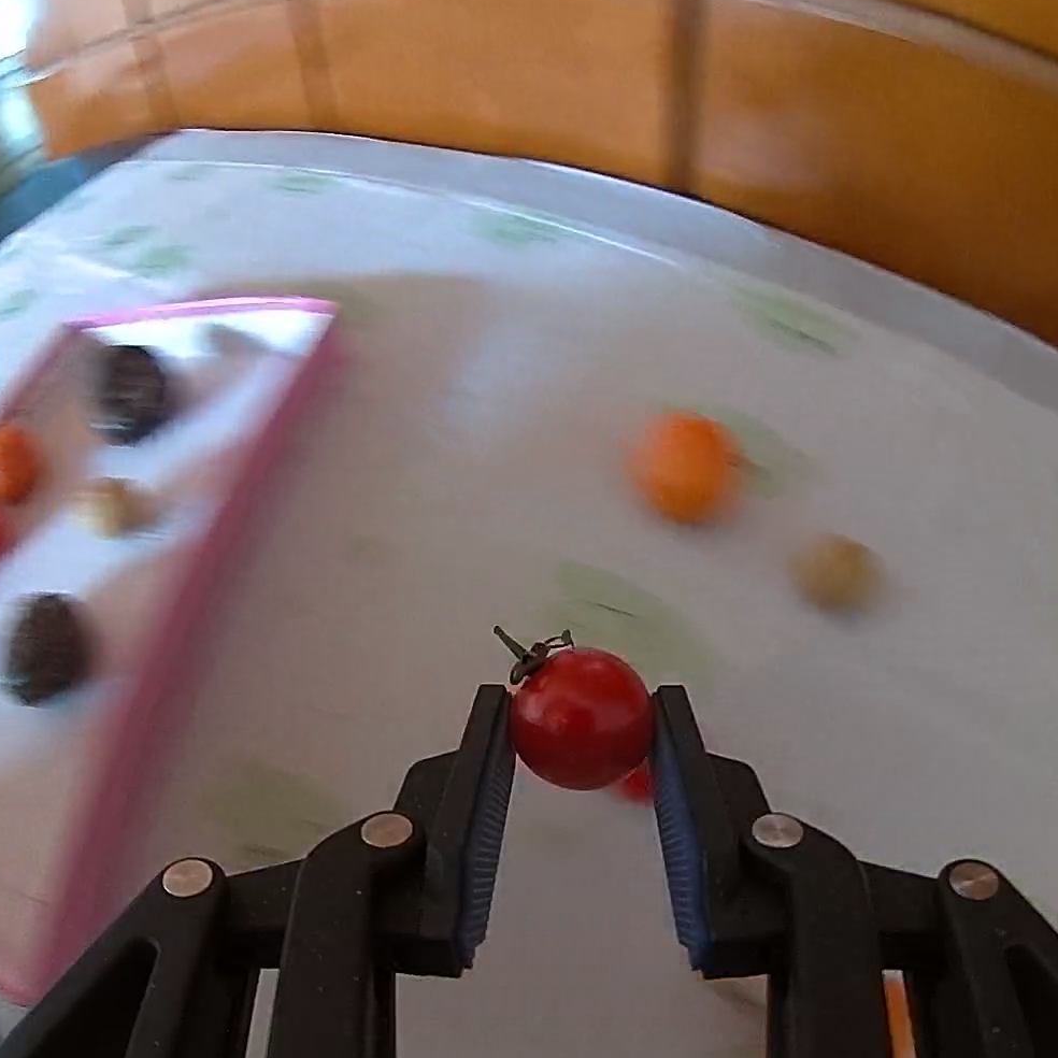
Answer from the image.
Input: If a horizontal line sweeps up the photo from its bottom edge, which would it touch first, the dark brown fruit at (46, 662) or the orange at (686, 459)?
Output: the dark brown fruit
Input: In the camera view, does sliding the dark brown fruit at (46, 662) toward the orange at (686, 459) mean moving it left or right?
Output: right
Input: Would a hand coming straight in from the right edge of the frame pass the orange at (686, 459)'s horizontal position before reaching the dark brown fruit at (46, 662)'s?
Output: yes
